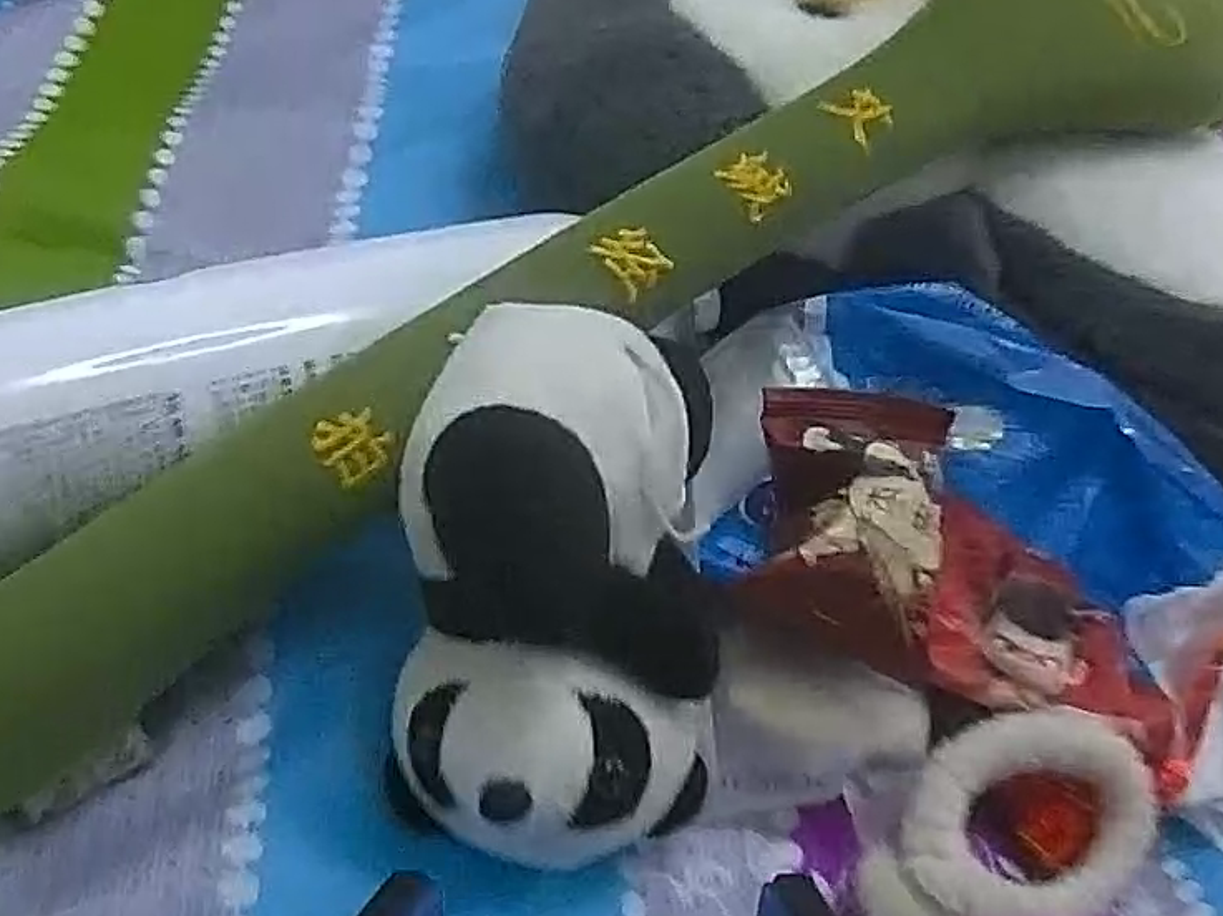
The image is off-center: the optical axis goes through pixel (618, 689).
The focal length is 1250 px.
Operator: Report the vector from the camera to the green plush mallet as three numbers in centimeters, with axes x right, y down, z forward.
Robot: 13.7, -17.2, 30.4
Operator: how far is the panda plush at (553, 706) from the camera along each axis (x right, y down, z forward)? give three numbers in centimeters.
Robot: -0.9, 1.5, 21.9
